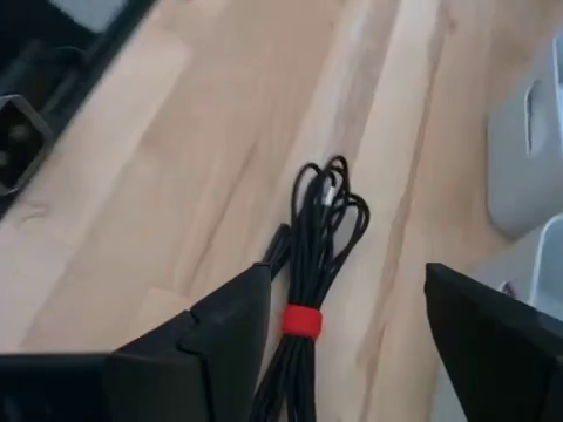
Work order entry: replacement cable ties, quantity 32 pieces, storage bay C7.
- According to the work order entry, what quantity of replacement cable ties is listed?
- 32 pieces
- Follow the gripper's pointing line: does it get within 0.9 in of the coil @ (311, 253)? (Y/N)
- N
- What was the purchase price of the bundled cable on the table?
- The photo cannot show this.
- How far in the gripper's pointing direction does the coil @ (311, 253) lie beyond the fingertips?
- 4.2 in
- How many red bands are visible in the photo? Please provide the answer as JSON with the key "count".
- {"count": 1}
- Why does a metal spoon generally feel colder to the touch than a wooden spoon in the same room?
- Metal conducts heat away from the hand more quickly than wood does.
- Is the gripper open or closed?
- It is open.
